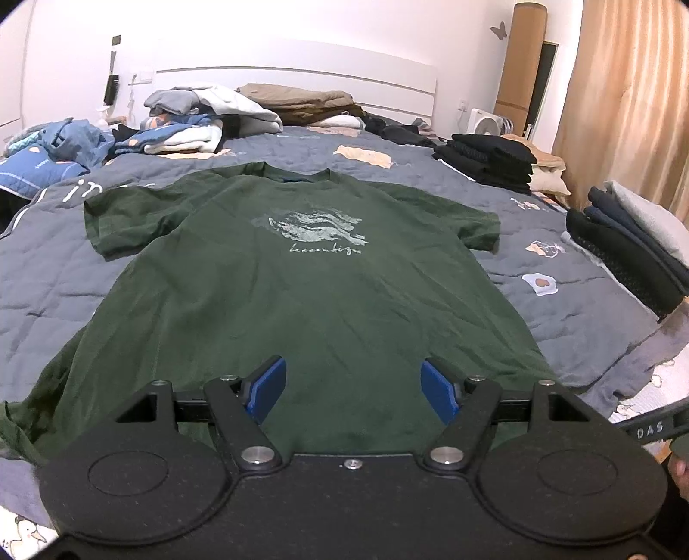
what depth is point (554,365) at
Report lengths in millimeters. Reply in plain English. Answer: In camera coordinates, point (554,365) has a depth of 311 mm.
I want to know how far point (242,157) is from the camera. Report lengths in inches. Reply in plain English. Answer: The camera is separated from point (242,157) by 31.5 in.
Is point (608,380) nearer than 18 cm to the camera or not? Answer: no
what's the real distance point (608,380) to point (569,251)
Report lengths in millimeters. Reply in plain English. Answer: The vector from point (608,380) to point (569,251) has a length of 386 mm.
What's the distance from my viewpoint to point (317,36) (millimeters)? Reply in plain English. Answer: From the lens, point (317,36) is about 1430 mm away.
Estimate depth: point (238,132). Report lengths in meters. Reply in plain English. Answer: Seen from the camera, point (238,132) lies at a depth of 1.074 m.
